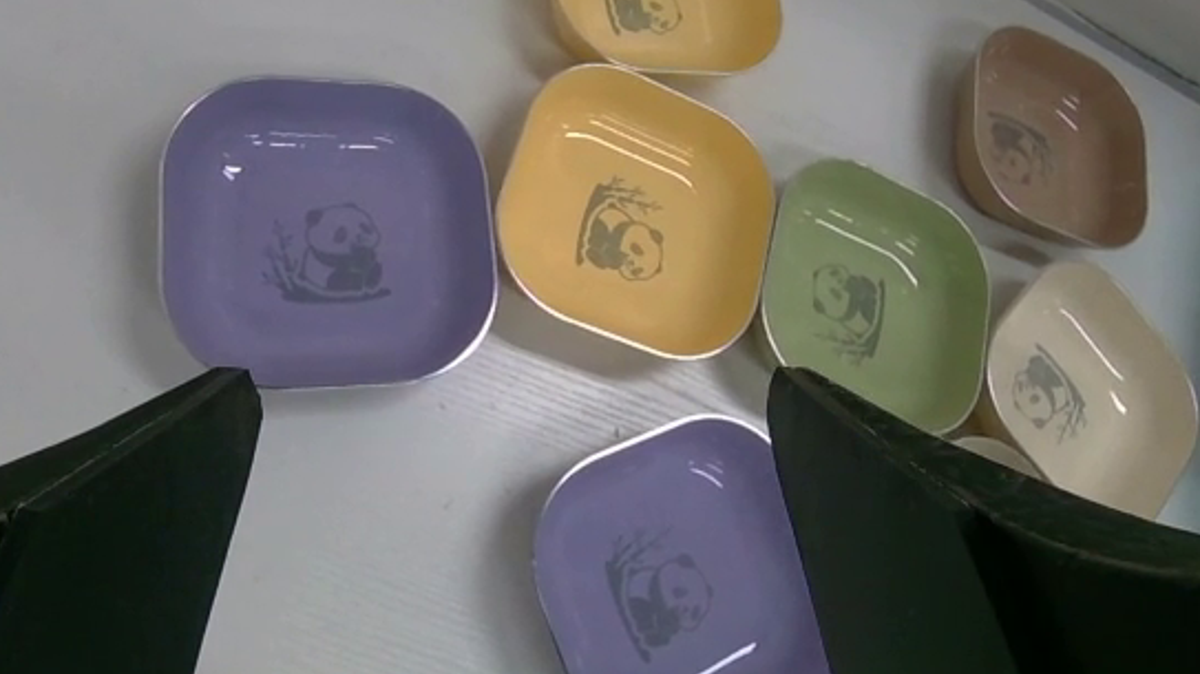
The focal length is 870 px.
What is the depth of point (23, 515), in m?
0.084
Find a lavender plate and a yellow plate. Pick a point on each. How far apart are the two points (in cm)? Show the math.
Lavender plate: at (328, 257), depth: about 40.6 cm
Yellow plate: at (637, 191), depth: about 46.9 cm
Difference in the image plane: about 15.7 cm
Depth difference = 46.9 - 40.6 = 6.3 cm
Total distance = sqrt(difference in the image plane^2 + depth difference^2) = sqrt(15.7^2 + 6.3^2) = 16.9 cm
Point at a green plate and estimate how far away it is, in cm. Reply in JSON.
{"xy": [874, 279], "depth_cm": 50.9}
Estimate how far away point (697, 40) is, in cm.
51.1
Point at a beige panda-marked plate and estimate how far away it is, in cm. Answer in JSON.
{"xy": [1090, 387], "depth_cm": 54.4}
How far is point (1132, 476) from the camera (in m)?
0.536
